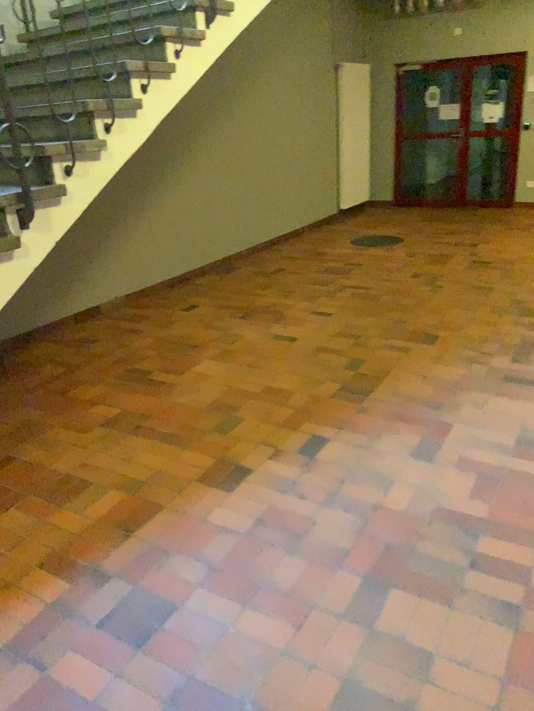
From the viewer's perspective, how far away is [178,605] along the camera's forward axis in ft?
6.64

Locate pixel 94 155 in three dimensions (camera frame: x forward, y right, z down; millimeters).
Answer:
(2695, -780, -877)

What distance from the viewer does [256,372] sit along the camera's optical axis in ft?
12.6

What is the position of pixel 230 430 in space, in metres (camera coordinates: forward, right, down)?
(3.15, -0.19, 0.44)

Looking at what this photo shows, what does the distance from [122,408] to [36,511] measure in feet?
3.20

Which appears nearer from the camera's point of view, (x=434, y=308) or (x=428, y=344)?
(x=428, y=344)

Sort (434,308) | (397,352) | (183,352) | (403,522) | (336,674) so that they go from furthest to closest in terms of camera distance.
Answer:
(434,308) → (183,352) → (397,352) → (403,522) → (336,674)

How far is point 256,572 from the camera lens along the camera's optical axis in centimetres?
215

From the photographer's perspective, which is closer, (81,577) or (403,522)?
(81,577)

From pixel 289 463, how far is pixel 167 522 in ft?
2.17

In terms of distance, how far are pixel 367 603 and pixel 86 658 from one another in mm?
920

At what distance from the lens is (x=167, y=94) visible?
3.10m

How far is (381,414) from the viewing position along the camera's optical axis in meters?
3.22

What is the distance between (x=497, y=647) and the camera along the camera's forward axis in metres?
1.80

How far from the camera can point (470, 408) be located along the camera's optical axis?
322cm

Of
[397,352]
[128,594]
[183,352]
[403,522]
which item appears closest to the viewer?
[128,594]

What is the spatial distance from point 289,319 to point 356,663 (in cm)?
317

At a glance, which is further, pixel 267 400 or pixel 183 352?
pixel 183 352

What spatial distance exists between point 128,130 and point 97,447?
5.23 feet

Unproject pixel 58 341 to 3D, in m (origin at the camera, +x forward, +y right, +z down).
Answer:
(4.59, -1.61, -0.05)

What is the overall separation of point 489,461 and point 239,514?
3.89ft

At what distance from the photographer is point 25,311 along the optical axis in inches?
180

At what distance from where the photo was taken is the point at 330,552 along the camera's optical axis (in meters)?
2.23
